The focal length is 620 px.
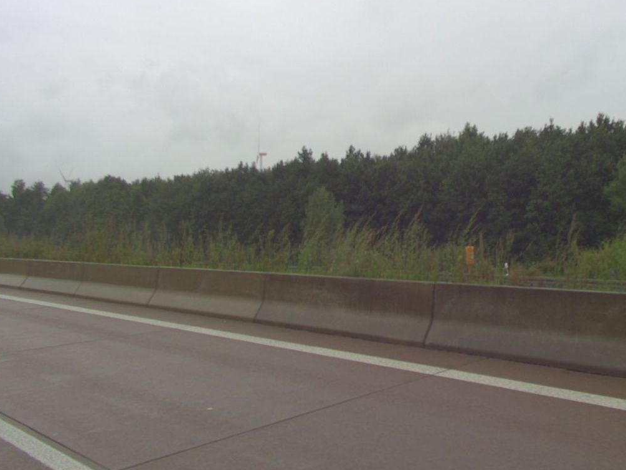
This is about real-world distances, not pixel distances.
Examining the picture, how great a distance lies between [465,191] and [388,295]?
55.1 m

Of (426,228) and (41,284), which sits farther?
(41,284)

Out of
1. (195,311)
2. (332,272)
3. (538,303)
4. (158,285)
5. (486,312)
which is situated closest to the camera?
(538,303)

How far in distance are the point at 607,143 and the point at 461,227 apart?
59.7m

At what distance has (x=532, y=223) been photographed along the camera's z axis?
6033 cm

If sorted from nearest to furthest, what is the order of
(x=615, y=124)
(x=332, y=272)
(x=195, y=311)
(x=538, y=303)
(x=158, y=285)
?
(x=538, y=303)
(x=332, y=272)
(x=195, y=311)
(x=158, y=285)
(x=615, y=124)

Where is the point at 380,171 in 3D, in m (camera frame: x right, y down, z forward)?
(8.03, -7.31, 72.67)

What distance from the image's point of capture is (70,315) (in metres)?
12.3

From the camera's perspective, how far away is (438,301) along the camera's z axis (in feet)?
25.7

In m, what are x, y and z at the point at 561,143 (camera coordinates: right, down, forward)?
(25.50, -9.10, 61.13)

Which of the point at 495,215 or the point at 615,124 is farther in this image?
the point at 615,124

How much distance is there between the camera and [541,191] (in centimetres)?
5567

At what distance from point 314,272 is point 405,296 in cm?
223

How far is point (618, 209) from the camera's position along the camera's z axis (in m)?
49.7

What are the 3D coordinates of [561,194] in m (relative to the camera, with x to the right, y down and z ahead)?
(22.85, -3.56, 54.85)

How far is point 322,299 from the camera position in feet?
30.9

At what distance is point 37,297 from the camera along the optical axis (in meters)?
16.3

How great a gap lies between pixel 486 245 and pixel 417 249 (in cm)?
173

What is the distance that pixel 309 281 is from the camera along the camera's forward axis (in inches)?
384

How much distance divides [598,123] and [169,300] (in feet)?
213

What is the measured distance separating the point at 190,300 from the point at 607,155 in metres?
58.0

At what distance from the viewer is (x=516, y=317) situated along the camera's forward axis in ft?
22.9

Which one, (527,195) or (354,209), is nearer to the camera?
(527,195)
